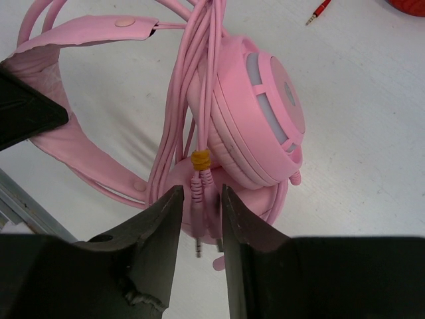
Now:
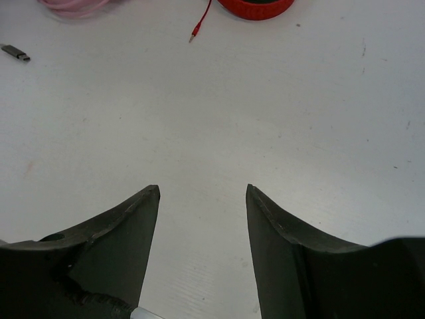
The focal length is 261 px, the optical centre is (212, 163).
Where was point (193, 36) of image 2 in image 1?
[314, 16]
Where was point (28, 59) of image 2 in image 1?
out of view
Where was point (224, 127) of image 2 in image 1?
[315, 158]
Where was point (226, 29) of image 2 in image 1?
[364, 18]
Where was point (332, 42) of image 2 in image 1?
out of view
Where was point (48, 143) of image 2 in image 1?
[102, 112]
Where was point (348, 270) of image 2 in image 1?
on the gripper
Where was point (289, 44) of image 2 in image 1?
out of view
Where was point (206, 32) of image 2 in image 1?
[334, 14]
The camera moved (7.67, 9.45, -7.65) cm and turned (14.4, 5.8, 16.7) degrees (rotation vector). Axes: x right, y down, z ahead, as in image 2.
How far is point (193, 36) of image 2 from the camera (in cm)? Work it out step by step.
Match in image 1: (314, 16)
Lens distortion: small
Corrected for the turn = (314, 16) rotated by (-14.4, -5.8, -16.7) degrees = (245, 79)
Shift in x = 245 - 193 = 52 px
Pixels from centre = 245 - 212 = 33 px
Depth = (focal length · move right - pixels from centre · move ahead) / shift = (261 · 7.67 - 33 · (-7.65)) / 52 = (2001.87 - (-252.45)) / 52 = 2254.32 / 52 = 43.4 cm
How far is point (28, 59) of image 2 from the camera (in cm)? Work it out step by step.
Match in image 1: out of view, so can't triangulate
Estimated depth ≈ 43.1 cm
